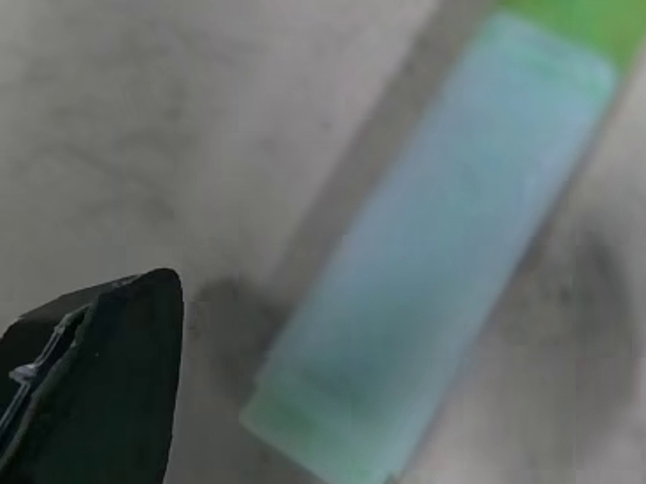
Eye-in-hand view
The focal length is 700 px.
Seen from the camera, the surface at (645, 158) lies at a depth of 113 mm.
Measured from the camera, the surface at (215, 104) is 120 mm away.
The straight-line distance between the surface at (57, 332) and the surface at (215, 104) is 57 mm.
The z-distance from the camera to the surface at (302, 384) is 99 mm.
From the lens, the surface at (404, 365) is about 101 mm away.
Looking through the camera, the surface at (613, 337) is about 104 mm away.
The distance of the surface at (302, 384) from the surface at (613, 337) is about 47 mm.
